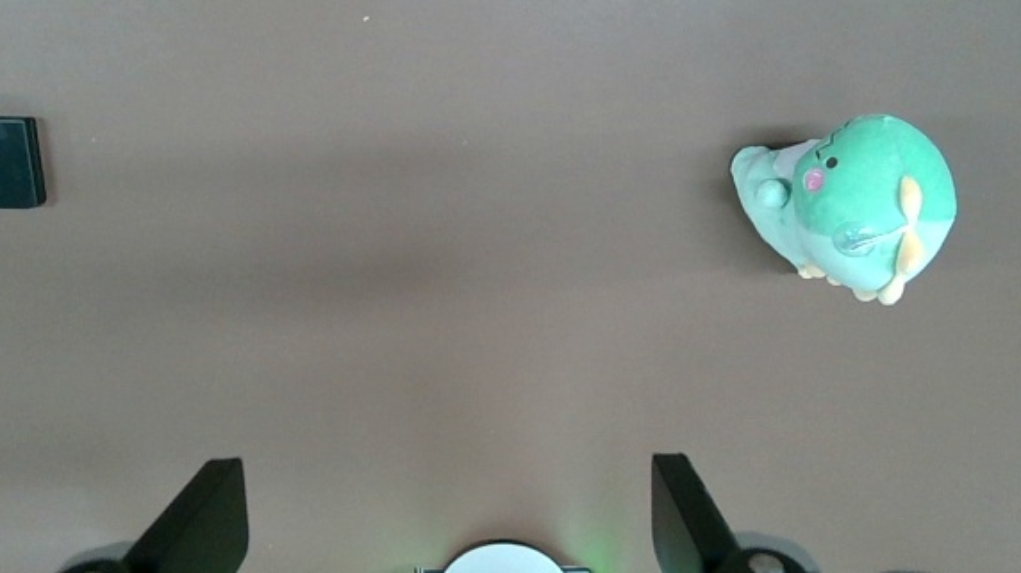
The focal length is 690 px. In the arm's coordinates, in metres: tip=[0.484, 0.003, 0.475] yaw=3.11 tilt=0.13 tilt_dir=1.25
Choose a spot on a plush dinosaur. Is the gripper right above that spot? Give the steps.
Plush dinosaur: pixel (854, 204)
Going straight down, the gripper lands at: (497, 154)
Error right in the image ~ 0.244 m
Error up in the image ~ -0.010 m
Image right, in the arm's axes = (cos(yaw), sin(yaw)) = (cos(3.11), sin(3.11)) = (-1.000, 0.032)
Image up, in the arm's axes = (-sin(yaw), cos(yaw)) = (-0.032, -1.000)
Move = error right * image right + error up * image up = 0.244 * (-1.000, 0.032) + (-0.010) * (-0.032, -1.000) = (-0.244, 0.018) m
New position = tip + move = (0.484, 0.003) + (-0.244, 0.018) = (0.240, 0.021) m
Length of the move = sqrt((-0.244)**2 + 0.018**2) = 0.245 m
Lined up (within 0.02 m)? 0.245 >= 0.02, so no
